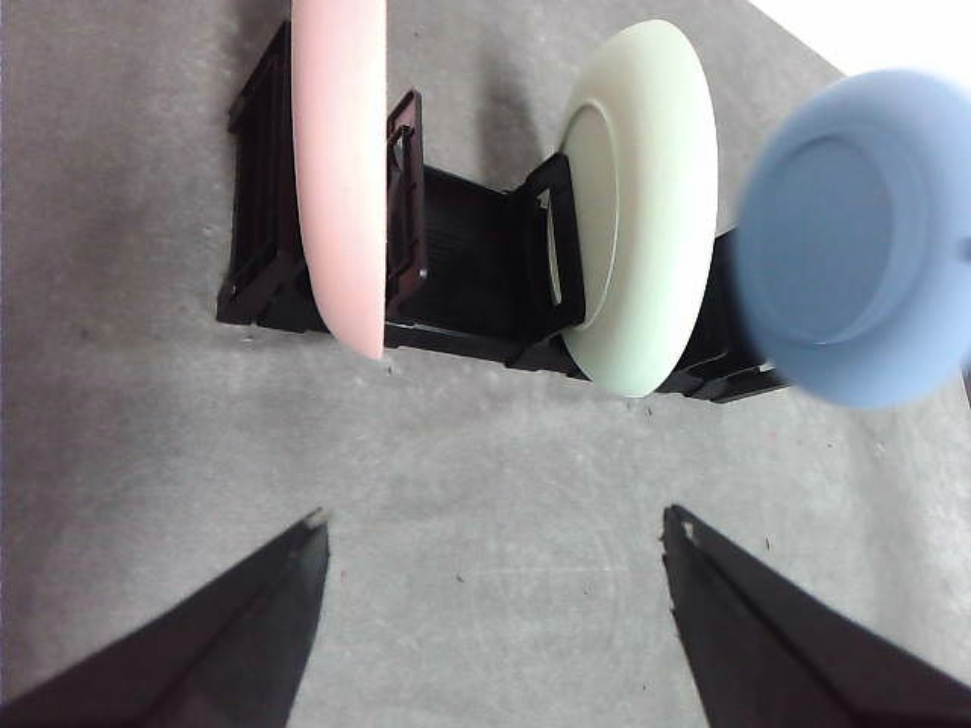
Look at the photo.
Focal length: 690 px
- What is the forward (approach-axis) distance from the jaw tips to the blue plate at (859, 237)?
- Around 241 mm forward.
- My hand camera: how far up or down to the blue plate at (859, 237) from my aim?
- 10 mm up.
- how far the rack at (457, 275) from gripper fingers
- It's 312 mm.
- The blue plate at (859, 237) — left of the gripper or not? Yes or no?
- No.
